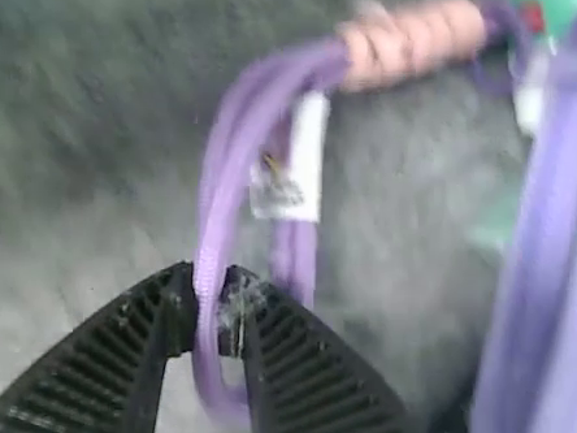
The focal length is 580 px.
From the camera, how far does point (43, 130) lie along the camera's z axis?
0.481 ft

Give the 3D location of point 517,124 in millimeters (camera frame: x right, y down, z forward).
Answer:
(62, -25, 162)

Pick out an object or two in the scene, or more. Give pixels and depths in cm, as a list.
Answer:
- pink coil (416, 37): 13.8 cm

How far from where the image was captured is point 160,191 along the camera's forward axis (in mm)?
151

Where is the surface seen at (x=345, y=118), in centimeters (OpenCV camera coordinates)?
(1.5, -2.6, 15.6)

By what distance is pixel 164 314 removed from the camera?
0.11 metres

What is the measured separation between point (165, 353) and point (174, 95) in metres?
0.07

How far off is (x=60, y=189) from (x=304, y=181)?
0.215ft

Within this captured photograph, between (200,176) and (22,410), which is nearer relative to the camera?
(22,410)

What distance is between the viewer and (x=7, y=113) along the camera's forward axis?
145 millimetres

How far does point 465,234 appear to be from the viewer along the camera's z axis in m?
0.16

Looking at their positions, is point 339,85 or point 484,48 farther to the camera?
point 484,48

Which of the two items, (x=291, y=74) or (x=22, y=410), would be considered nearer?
(x=22, y=410)

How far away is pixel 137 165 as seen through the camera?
150 millimetres

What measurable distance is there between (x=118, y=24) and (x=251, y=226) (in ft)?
0.21

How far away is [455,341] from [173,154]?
0.294 feet

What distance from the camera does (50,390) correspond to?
0.09 m

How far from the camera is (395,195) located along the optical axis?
0.520 ft
